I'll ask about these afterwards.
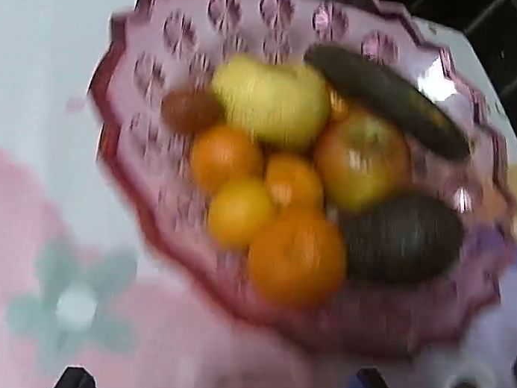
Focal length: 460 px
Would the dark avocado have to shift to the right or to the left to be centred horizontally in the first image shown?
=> left
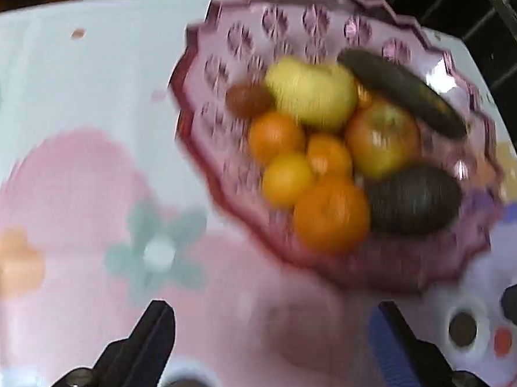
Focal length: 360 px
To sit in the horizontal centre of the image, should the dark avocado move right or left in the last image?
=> left
